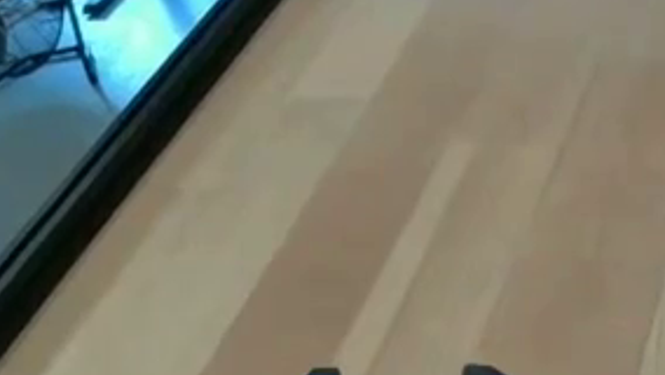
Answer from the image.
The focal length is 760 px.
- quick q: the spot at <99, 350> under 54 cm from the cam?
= yes
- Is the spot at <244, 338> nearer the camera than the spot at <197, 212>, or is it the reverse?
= spot at <244, 338>
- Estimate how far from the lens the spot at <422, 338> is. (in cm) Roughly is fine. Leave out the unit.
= 25
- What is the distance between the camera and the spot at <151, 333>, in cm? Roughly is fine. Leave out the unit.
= 29
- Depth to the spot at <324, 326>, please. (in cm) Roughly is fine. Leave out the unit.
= 27
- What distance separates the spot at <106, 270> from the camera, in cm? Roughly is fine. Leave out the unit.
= 33
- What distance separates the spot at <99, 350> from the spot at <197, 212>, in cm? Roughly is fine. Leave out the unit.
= 8
